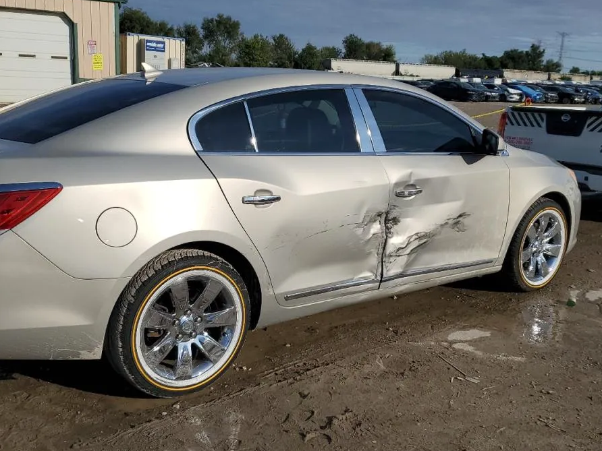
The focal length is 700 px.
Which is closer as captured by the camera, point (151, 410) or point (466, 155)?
point (151, 410)

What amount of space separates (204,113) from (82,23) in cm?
2646

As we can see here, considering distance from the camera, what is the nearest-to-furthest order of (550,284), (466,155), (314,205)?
1. (314,205)
2. (466,155)
3. (550,284)

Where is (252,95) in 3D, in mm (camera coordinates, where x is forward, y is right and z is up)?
(3788, -266, 705)

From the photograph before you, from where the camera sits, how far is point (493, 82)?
4851 centimetres

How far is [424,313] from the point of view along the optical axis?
490 centimetres

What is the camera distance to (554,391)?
379cm

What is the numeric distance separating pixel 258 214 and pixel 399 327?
1.54 metres

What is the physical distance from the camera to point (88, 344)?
321 centimetres

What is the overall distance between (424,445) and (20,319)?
1875mm

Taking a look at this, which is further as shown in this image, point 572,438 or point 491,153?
point 491,153

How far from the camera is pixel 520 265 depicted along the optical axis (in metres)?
5.19

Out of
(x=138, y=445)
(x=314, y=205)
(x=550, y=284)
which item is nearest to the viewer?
(x=138, y=445)

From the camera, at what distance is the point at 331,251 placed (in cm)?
393

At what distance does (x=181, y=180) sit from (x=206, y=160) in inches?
8.5

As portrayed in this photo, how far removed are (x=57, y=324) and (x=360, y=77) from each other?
8.02ft

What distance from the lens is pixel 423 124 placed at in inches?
181

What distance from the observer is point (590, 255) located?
6.61 metres

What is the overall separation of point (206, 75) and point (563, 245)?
315 centimetres

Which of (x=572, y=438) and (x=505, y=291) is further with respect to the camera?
(x=505, y=291)

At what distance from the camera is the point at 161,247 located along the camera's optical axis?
10.6 ft

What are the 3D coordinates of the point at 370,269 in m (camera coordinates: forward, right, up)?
(4.17, 0.41, -0.26)

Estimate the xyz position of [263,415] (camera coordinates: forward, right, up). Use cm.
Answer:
(339, -18, -92)
